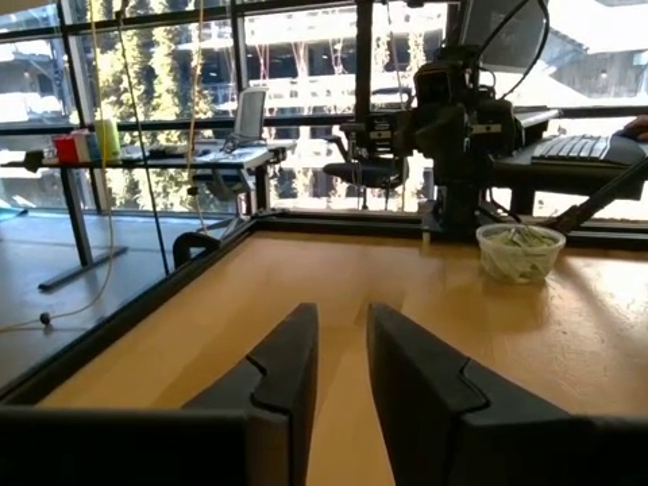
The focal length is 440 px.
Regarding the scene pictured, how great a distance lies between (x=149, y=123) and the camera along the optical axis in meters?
3.411

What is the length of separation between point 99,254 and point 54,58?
1805 mm

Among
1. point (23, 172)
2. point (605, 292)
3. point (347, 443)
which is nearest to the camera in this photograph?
point (347, 443)

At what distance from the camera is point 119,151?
7.333ft

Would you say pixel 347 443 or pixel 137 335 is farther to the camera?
pixel 137 335

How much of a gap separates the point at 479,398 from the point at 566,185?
1.049 metres

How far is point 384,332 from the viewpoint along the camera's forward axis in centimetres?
8.8

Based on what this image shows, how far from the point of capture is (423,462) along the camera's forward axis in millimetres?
70

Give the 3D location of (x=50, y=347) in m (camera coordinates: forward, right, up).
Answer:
(1.924, -1.272, -0.487)

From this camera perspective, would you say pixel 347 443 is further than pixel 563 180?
No

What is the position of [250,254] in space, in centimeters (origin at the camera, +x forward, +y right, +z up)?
(70.5, -12.1, -1.9)

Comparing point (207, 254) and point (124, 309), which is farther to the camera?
point (207, 254)

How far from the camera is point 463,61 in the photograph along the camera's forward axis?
0.594m

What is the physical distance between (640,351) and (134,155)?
2.274 meters

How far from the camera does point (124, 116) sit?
3446 millimetres

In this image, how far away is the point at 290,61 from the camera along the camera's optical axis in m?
3.057

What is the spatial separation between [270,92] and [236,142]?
819mm

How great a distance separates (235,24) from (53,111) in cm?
188.1

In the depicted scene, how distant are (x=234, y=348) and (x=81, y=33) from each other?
3.893 metres

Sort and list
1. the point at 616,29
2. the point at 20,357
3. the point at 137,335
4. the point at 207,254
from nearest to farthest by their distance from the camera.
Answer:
the point at 137,335 < the point at 207,254 < the point at 20,357 < the point at 616,29

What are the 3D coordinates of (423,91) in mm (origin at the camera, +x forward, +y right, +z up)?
(592, 130, 202)

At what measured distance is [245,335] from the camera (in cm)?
47.1

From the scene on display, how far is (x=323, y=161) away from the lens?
10.606ft
